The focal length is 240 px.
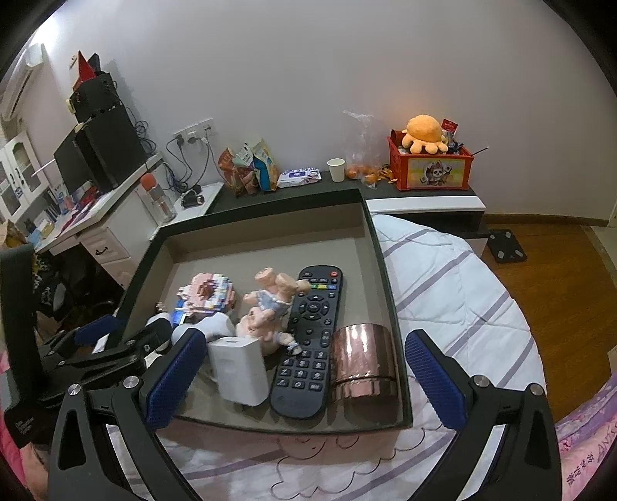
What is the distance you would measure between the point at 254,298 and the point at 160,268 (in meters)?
0.186

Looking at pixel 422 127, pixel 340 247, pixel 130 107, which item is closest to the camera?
pixel 340 247

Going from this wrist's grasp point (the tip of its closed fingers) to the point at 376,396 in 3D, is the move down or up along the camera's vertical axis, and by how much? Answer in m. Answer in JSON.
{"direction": "down", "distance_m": 0.047}

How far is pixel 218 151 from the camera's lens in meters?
1.031

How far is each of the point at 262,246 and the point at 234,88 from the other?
0.921m

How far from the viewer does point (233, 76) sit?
750 mm

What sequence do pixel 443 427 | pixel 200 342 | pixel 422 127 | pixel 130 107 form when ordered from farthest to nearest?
pixel 130 107, pixel 422 127, pixel 443 427, pixel 200 342

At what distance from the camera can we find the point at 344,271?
0.252 metres

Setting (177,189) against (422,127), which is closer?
(422,127)

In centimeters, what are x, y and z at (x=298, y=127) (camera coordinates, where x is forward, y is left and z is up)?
(92.5, 2.3, 60.0)

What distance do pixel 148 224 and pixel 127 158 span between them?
36.2 centimetres

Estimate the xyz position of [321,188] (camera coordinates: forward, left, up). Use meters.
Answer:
(0.971, -0.076, 0.320)

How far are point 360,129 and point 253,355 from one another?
915mm

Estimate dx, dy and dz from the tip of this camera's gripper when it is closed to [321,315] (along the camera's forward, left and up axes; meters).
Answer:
(0.077, -0.014, -0.008)

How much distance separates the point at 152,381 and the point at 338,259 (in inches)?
8.89

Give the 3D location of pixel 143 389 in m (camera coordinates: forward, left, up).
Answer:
(0.059, 0.054, -0.042)

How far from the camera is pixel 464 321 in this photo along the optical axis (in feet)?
0.596

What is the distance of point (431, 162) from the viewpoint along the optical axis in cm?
75.2

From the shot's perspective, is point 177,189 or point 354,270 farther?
point 177,189

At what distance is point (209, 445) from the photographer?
0.154 metres

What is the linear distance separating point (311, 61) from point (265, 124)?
1.162 feet

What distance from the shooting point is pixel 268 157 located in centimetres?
100.2

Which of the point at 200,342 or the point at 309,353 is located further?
the point at 309,353

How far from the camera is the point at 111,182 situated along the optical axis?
0.773m

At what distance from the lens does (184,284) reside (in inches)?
11.38

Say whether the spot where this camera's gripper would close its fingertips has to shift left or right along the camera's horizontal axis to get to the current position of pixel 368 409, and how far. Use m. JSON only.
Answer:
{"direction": "right", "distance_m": 0.049}

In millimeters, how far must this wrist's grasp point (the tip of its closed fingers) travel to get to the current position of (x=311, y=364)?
61
